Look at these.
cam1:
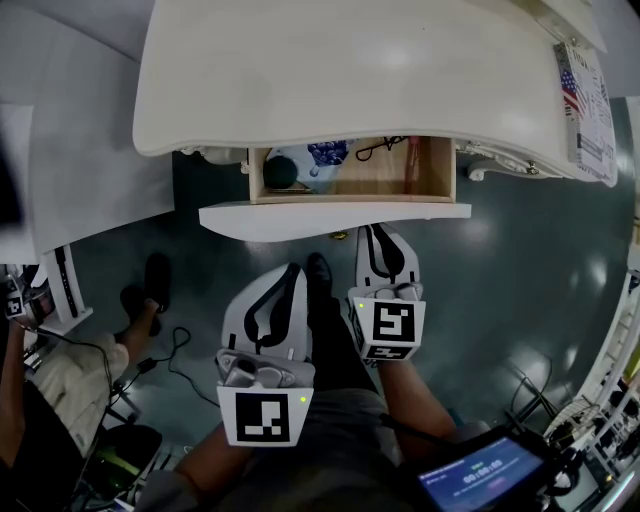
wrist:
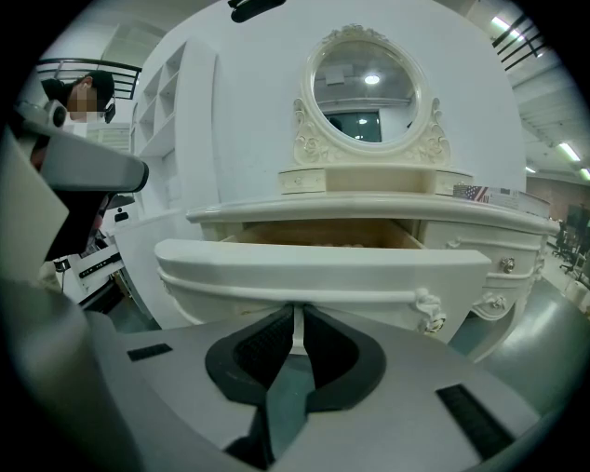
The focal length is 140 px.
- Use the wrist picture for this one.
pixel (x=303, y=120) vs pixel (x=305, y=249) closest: pixel (x=305, y=249)
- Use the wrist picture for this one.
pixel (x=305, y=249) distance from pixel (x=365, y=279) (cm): 5.0
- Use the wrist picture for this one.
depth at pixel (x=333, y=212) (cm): 18.3
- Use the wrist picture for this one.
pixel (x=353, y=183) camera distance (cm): 48.2
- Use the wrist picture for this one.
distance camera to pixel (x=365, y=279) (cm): 9.3
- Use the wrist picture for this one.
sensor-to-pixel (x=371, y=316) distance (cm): 9.5
